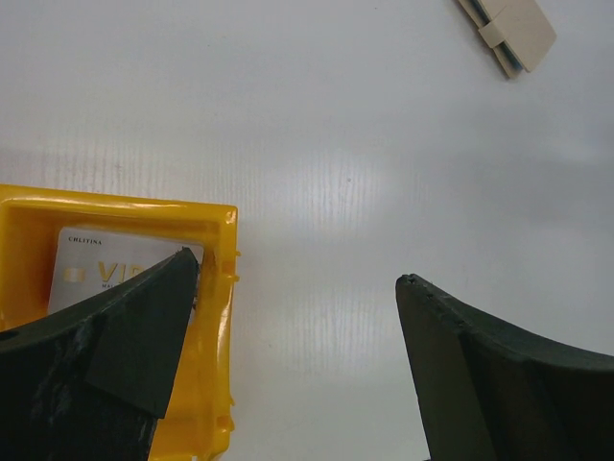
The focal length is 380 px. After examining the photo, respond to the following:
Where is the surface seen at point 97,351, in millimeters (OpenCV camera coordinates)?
(-47, 26, 83)

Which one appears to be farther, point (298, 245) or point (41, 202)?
point (298, 245)

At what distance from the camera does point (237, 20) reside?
29.0 centimetres

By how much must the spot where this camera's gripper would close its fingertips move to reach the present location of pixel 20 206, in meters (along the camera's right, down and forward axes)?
(-0.134, -0.032, 0.031)

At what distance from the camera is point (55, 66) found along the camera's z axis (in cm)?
25.0

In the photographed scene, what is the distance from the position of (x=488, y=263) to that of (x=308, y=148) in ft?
0.708

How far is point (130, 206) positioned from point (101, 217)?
4.5 centimetres

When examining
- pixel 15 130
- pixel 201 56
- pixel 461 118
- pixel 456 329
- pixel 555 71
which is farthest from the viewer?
pixel 555 71

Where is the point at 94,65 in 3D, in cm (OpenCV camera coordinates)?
(-14.9, -11.7, 25.8)

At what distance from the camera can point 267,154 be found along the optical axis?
0.299 m

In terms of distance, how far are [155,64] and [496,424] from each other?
0.296 m

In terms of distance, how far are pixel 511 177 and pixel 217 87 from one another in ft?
0.984

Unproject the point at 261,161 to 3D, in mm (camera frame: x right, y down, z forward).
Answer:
(-38, -58, 297)

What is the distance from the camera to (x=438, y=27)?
1.159ft

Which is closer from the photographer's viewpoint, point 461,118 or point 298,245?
point 298,245

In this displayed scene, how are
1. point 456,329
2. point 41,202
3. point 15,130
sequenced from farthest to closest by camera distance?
point 15,130
point 41,202
point 456,329

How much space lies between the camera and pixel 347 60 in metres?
0.322

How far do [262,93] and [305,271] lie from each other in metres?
0.146

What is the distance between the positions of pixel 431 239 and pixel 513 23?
0.721 ft

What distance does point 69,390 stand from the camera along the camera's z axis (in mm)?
74

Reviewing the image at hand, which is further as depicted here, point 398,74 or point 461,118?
point 461,118

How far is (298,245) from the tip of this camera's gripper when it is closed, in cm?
15.9

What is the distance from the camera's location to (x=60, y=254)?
229mm

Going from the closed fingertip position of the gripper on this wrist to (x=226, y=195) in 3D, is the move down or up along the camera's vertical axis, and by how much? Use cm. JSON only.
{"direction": "up", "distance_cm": 4.9}

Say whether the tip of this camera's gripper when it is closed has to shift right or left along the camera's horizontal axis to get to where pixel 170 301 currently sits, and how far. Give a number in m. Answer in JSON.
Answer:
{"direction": "left", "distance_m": 0.040}

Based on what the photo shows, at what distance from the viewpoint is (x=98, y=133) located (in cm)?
25.9

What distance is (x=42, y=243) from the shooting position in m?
0.224
